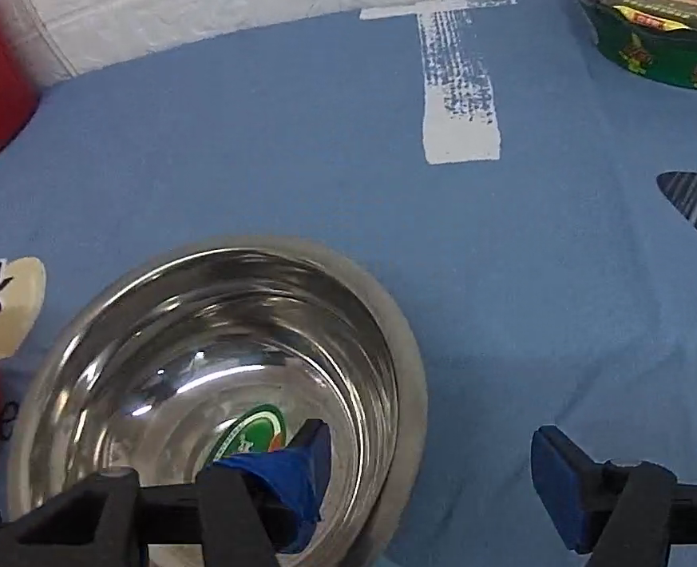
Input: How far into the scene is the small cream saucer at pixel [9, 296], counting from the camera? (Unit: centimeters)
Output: 30.9 cm
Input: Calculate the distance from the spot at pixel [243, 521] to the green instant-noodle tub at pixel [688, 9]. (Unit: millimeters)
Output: 306 mm
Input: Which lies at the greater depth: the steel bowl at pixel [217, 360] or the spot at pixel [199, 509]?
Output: the steel bowl at pixel [217, 360]
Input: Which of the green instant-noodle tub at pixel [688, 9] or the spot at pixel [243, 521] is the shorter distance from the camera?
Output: the spot at pixel [243, 521]
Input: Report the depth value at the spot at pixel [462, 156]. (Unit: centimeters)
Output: 28.1 cm
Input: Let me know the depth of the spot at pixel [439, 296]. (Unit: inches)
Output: 9.1 in
